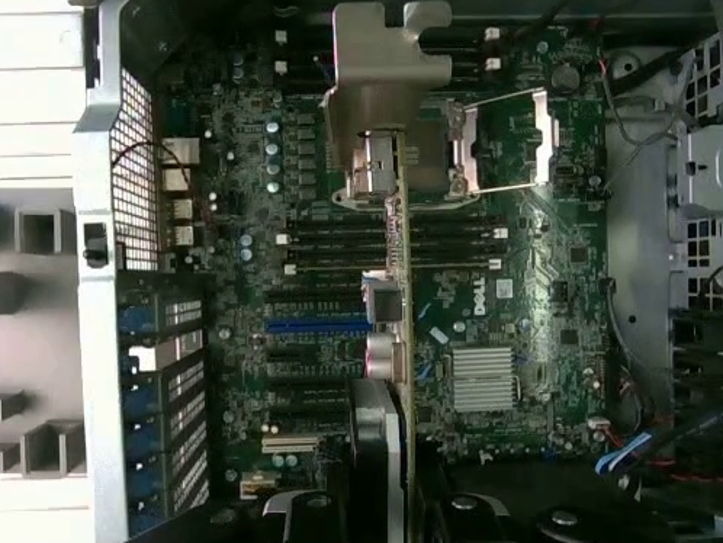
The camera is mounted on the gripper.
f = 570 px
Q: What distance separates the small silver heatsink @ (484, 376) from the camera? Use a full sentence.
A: The range from the camera to the small silver heatsink @ (484, 376) is 399 mm.
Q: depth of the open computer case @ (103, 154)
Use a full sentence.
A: Measured from the camera, the open computer case @ (103, 154) is 248 mm away.
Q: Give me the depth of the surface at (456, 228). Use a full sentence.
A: From the viewpoint of this photo, the surface at (456, 228) is 401 mm away.
